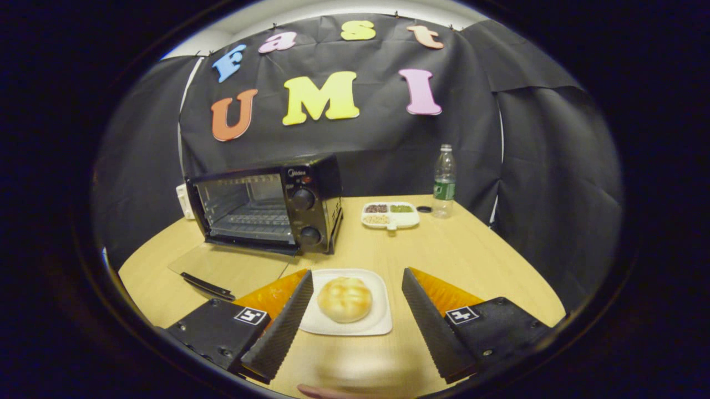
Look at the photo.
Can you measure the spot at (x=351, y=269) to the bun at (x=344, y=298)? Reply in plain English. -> Close to 10.2 cm.
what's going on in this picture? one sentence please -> a gripper with two orange and black jaws is reaching toward a round bun on a white plate, on a wooden table with a toaster oven, a divided tray and a plastic bottle in front of a black curtain.
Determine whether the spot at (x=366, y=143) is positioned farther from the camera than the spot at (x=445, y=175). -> yes
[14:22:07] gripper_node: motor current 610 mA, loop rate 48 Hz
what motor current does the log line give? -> 610 mA
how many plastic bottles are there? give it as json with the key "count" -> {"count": 1}
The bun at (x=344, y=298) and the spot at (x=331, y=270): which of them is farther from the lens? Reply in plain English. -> The spot at (x=331, y=270) is the more distant one.
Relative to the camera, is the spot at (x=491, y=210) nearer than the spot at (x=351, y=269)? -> no
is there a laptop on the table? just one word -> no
